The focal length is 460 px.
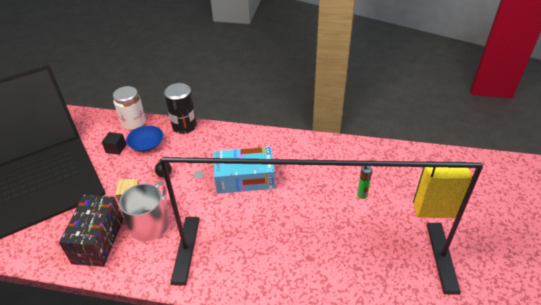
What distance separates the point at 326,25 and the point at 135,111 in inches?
44.36

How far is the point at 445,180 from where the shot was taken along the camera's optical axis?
753 mm

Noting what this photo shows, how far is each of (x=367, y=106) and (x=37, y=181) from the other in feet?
6.33

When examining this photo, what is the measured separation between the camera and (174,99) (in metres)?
1.11

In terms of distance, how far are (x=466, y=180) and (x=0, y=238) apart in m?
0.93

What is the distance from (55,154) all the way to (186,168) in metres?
0.33

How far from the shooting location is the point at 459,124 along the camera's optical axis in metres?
2.48

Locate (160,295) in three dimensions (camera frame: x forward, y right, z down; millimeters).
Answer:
(865, -208, 270)

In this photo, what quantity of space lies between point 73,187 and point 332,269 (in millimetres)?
618

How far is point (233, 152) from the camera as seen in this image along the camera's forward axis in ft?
3.47

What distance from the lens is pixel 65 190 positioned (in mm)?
1047

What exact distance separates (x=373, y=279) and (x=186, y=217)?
0.41 metres

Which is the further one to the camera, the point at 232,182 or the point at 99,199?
the point at 232,182

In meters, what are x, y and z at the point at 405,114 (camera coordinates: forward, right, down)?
(2.552, 0.753, -0.211)

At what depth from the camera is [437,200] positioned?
0.79 m

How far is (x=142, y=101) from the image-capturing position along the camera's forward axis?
8.862 feet

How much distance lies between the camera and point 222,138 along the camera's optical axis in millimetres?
1181

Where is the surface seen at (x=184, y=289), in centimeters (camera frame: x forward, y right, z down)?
(87.2, -16.5, 26.2)

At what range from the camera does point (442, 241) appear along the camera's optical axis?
92.3 centimetres
